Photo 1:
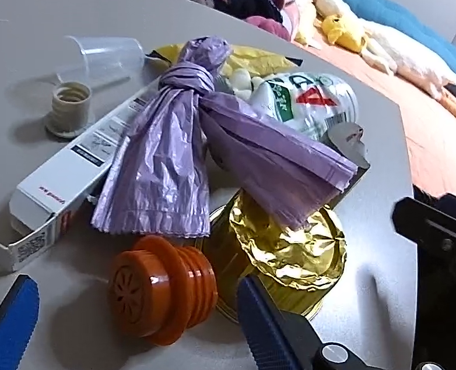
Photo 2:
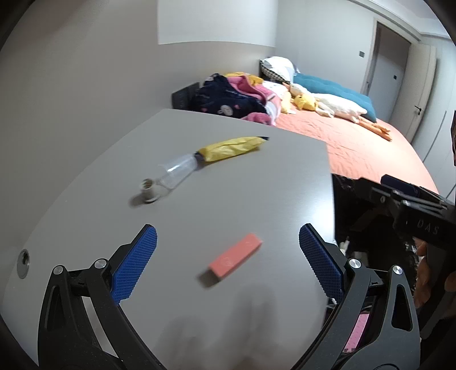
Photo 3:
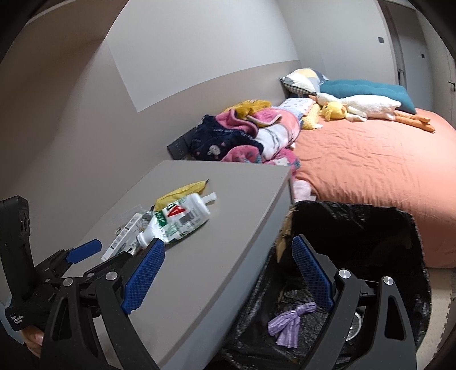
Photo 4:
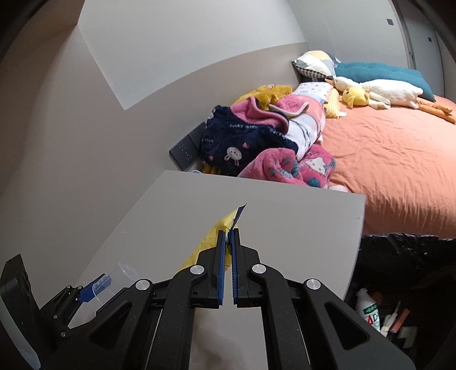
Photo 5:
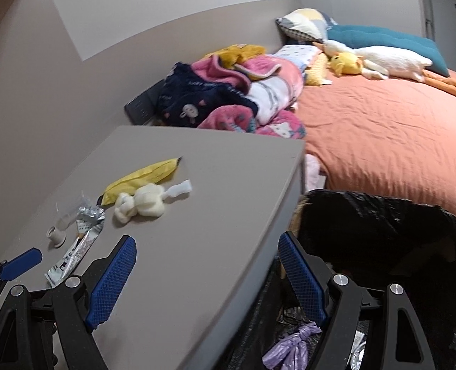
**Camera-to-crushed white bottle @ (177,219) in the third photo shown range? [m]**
0.291m

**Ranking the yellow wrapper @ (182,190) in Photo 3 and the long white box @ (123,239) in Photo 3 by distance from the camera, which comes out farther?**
The yellow wrapper

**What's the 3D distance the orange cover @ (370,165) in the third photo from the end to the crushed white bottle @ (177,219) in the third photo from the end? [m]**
0.867m

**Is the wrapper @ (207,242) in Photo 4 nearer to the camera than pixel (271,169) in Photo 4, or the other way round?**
The wrapper @ (207,242) in Photo 4

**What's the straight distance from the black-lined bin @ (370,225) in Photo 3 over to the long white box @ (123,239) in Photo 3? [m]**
0.547m

